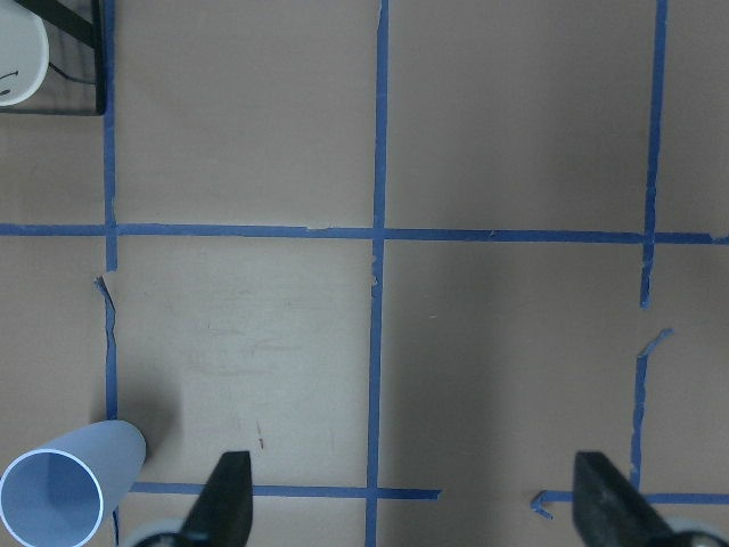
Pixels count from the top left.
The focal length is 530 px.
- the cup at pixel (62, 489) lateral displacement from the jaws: Left by 27 cm
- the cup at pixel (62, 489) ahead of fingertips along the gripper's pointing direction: 26 cm
